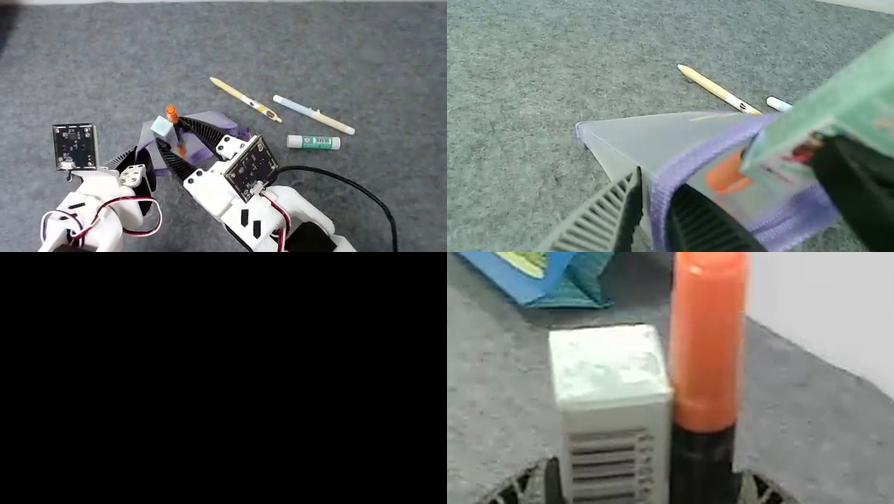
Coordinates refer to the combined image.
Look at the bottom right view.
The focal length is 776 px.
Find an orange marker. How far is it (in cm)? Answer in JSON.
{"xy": [708, 341], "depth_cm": 10.8}
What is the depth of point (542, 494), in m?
0.120
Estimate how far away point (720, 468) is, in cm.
11.8
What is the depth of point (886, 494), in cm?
46.7
